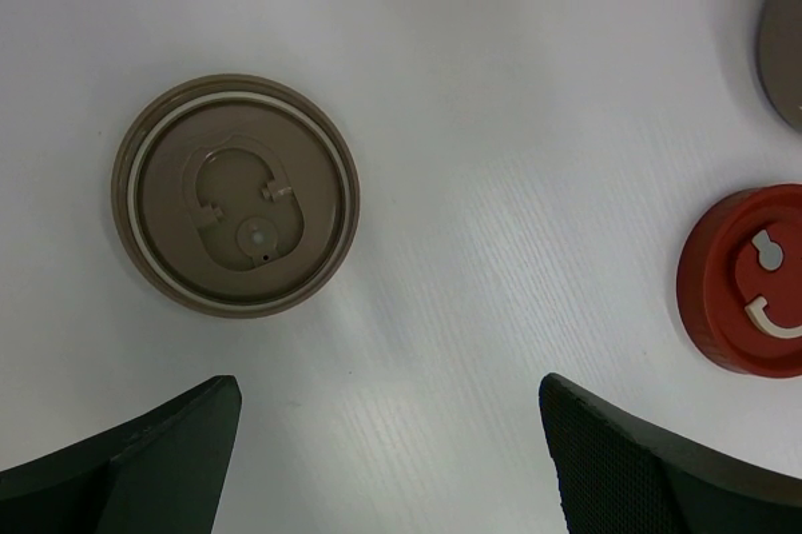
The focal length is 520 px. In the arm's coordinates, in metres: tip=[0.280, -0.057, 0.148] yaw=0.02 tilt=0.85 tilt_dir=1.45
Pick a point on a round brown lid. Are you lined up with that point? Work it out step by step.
Round brown lid: pixel (779, 34)
Spot straight below the gripper: (349, 350)
Error right in the image ≈ 0.243 m
Error up in the image ≈ 0.176 m
Image right, in the arm's axes = (cos(yaw), sin(yaw)) = (cos(0.02), sin(0.02)) = (1.000, 0.020)
Image up, in the arm's axes = (-sin(yaw), cos(yaw)) = (-0.020, 1.000)
Move = error right * image right + error up * image up = 0.243 * (1.000, 0.020) + 0.176 * (-0.020, 1.000) = (0.239, 0.181) m
New position = tip + move = (0.280, -0.057) + (0.239, 0.181) = (0.519, 0.124) m
Length of the move = sqrt(0.239^2 + 0.181^2) = 0.300 m
Lined up (within 0.02 m)? 0.300 >= 0.02, so no
